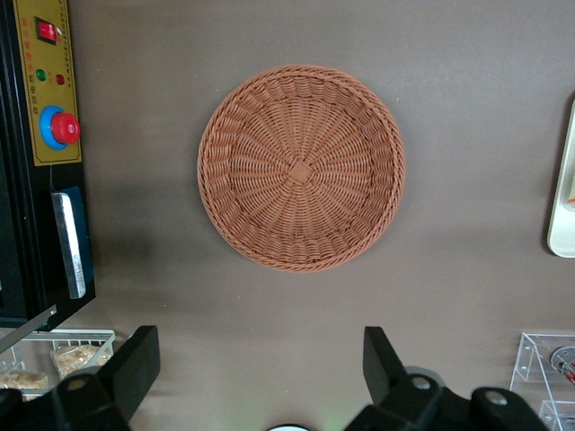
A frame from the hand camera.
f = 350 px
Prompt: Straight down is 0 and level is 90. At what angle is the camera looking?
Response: 15 deg

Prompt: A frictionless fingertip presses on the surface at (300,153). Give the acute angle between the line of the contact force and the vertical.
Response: 1 deg

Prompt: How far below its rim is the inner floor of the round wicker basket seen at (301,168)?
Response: 4.5 centimeters

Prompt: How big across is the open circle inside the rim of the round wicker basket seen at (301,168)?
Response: 27.1 centimeters

